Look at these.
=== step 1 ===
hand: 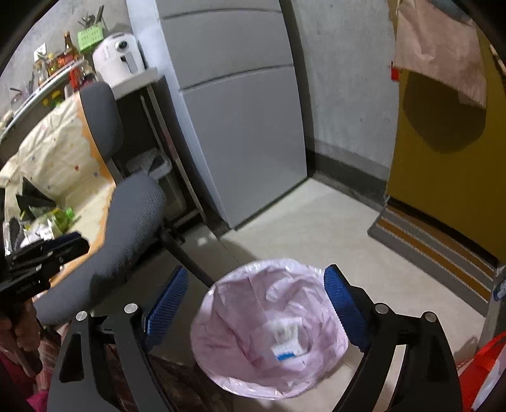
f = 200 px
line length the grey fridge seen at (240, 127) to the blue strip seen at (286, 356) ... 71.0cm
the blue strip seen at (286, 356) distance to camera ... 37.7cm
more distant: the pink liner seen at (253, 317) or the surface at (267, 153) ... the surface at (267, 153)
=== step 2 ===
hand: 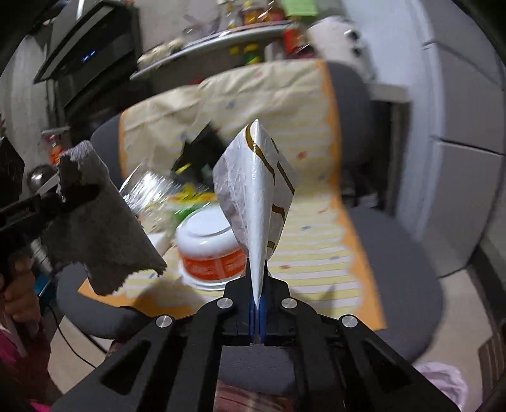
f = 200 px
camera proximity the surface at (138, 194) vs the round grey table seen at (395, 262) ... the round grey table seen at (395, 262)
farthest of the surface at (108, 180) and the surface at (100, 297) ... the surface at (100, 297)
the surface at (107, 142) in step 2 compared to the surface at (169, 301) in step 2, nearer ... the surface at (169, 301) in step 2
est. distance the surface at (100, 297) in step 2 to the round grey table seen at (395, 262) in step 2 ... 53.1cm
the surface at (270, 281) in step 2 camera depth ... 9.4cm
